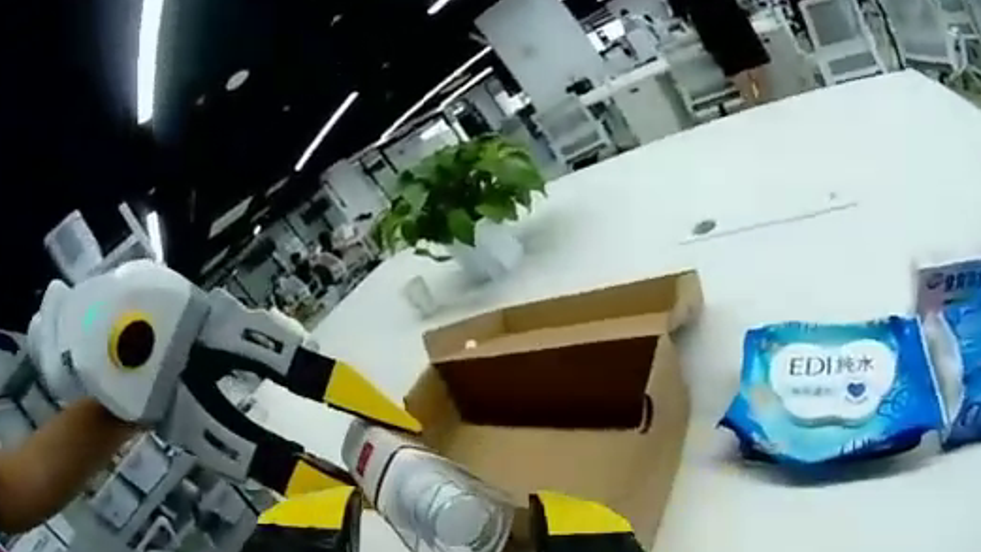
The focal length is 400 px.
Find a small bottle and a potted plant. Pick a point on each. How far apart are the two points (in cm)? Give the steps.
Small bottle: pixel (447, 515), depth ≈ 9.7 cm
Potted plant: pixel (454, 200), depth ≈ 74.5 cm
Difference across the image ≈ 26.0 cm
Depth difference = 74.5 − 9.7 = 64.8 cm
Total distance = √(difference across the image² + depth difference²) = √(26.0² + 64.8²) = 69.8 cm
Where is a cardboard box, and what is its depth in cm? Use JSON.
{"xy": [560, 392], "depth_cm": 37.7}
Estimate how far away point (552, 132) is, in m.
3.153
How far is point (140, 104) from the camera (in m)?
1.704
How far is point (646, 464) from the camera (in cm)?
21.9
